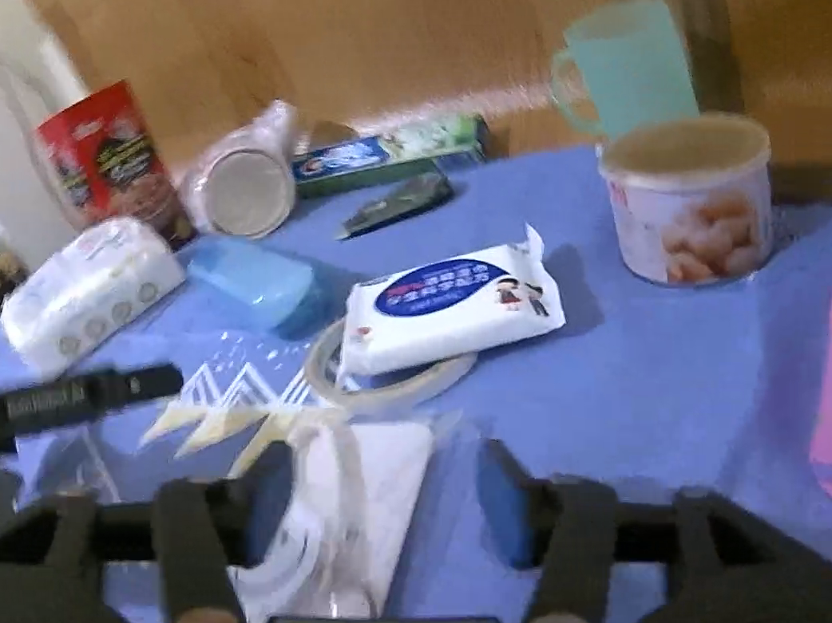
> Compute the depth of the white wipes pack at pixel 494,295 in camera coordinates. A rough figure will do. Say it as you would aloud.
ten inches
> How long is it, the white wipes pack at pixel 494,295? A rough figure will do. Say it as you would aloud.
four inches
